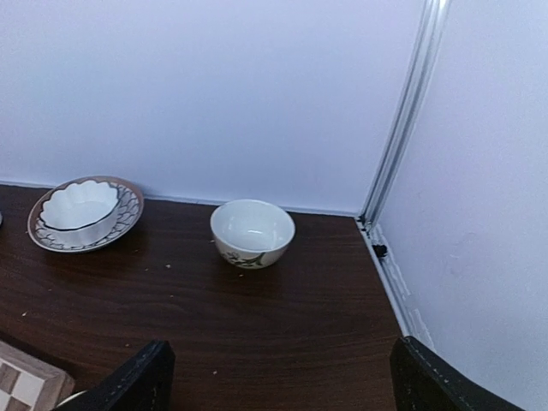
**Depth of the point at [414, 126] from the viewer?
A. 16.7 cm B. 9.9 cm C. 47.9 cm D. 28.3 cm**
C

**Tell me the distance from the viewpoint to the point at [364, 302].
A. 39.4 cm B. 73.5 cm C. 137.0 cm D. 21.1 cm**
A

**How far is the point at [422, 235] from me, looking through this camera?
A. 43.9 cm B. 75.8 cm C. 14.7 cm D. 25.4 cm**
A

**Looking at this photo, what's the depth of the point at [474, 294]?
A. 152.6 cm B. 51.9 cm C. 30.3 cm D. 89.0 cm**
C

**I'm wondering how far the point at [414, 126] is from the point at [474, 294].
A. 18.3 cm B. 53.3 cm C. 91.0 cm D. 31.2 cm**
D

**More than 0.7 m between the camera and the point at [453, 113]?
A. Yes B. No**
B

